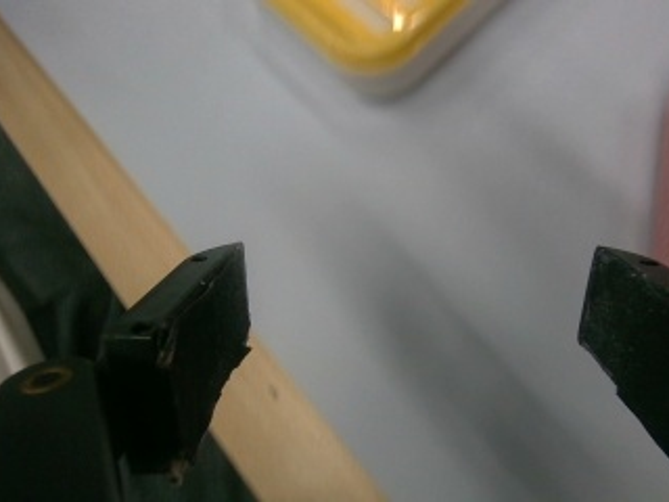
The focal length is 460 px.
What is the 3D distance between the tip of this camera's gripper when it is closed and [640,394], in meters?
0.054

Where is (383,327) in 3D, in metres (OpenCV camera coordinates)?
(0.019, 0.029, 0.175)

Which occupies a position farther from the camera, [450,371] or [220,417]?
[220,417]

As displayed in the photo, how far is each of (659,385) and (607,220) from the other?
0.107 metres

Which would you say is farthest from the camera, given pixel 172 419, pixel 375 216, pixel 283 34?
pixel 283 34

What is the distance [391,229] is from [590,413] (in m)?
0.098

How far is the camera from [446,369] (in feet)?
0.547

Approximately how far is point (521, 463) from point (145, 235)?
7.03 inches

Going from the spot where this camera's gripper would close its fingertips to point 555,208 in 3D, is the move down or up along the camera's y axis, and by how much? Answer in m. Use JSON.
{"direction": "up", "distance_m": 0.023}

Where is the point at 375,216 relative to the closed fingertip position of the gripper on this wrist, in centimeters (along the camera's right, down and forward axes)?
(-0.1, -2.0, 7.2)

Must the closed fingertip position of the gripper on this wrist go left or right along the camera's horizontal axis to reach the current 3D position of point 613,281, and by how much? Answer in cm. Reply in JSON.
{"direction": "right", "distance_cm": 3.7}

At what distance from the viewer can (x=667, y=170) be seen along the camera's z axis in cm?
14.9

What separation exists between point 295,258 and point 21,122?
162 mm

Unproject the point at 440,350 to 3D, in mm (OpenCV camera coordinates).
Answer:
(40, 37, 168)

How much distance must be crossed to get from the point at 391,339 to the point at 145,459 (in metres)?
0.116

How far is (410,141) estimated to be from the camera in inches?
7.29

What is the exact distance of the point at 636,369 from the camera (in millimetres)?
78

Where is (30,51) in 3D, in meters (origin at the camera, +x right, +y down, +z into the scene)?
(-0.154, -0.102, 0.242)

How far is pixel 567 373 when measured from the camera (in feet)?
0.513

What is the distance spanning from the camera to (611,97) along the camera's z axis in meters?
0.169

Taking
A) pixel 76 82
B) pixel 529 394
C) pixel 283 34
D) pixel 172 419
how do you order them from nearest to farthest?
1. pixel 172 419
2. pixel 529 394
3. pixel 283 34
4. pixel 76 82

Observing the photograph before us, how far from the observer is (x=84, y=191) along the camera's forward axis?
220 mm

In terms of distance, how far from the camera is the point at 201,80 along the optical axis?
0.214 metres

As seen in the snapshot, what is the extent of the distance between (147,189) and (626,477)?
0.724 feet

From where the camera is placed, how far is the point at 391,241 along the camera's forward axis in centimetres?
18.0

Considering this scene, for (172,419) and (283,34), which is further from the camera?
(283,34)

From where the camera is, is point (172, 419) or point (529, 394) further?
point (529, 394)
